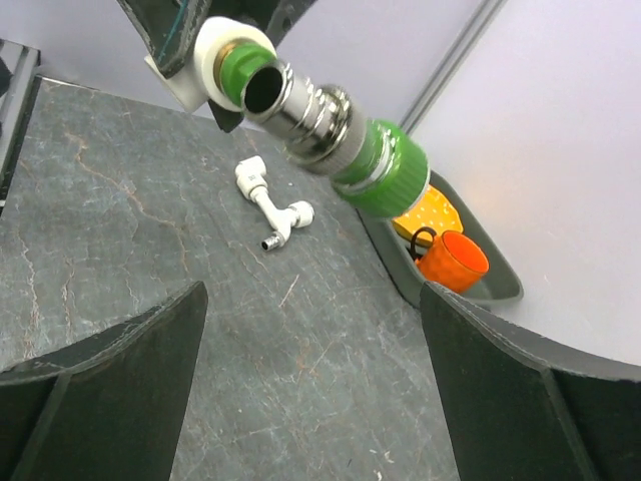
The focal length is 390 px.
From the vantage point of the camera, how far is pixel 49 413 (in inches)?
2.49

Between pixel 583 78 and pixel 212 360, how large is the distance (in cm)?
69.6

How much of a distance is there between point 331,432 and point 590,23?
0.72 m

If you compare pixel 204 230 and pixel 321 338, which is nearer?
pixel 321 338

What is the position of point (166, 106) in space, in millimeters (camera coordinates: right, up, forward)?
(-268, 237, 686)

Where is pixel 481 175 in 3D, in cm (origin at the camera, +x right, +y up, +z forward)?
(32.3, 13.0, 77.7)

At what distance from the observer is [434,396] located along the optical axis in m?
0.49

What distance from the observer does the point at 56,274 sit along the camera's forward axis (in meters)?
0.38

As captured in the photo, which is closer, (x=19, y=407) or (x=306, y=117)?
(x=19, y=407)

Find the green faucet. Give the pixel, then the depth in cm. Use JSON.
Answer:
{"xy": [331, 125], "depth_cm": 10.0}

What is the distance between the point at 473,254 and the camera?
2.035 ft

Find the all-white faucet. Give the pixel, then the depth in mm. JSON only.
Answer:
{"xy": [270, 205], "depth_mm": 570}

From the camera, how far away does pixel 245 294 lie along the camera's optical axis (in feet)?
1.54

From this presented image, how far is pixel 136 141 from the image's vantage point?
56.9 cm

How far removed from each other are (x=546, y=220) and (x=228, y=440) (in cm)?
59.9

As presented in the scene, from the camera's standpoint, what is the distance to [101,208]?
460 millimetres

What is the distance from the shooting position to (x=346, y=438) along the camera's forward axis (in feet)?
1.32

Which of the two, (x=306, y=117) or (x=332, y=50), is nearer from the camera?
(x=306, y=117)

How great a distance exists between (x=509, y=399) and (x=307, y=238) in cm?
51.5
